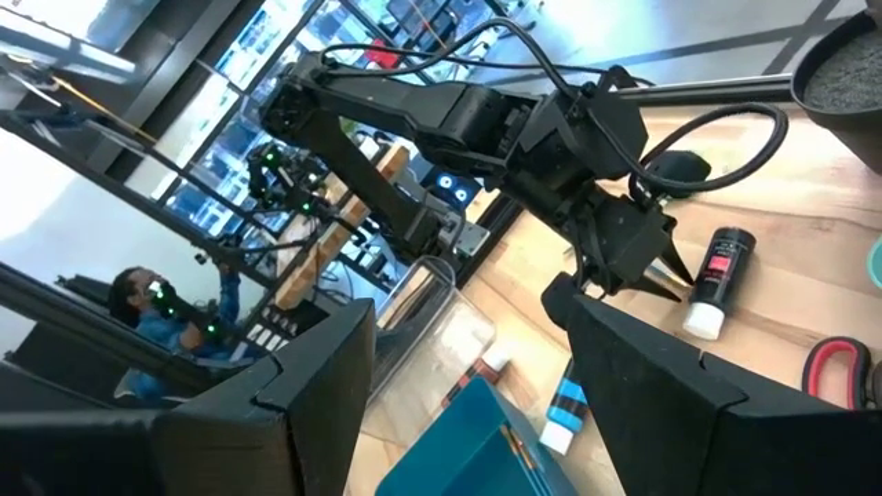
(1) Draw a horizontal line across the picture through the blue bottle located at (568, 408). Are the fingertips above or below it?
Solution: Above.
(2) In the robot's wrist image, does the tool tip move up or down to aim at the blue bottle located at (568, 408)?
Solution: Down.
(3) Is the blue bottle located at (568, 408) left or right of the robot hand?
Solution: Right.
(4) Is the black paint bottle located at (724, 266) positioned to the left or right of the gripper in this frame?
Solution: Right.
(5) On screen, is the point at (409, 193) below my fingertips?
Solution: No.
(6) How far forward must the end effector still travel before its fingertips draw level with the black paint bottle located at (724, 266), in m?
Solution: Around 0.254 m.
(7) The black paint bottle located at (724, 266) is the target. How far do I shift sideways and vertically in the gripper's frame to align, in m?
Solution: Right 0.232 m, then down 0.096 m.
